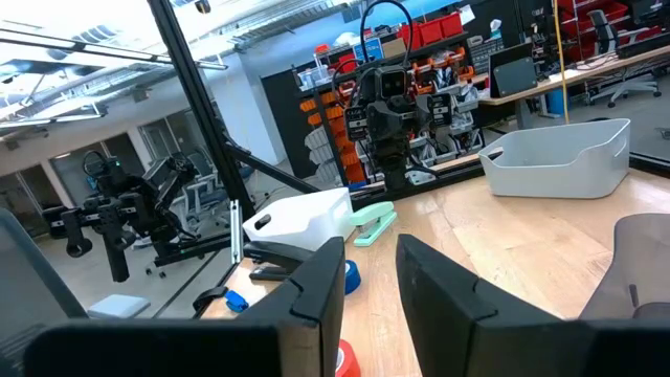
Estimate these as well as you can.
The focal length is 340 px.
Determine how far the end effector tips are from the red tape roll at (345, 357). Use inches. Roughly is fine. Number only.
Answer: 10
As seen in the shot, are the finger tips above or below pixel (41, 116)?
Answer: below
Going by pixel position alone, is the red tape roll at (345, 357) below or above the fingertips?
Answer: below
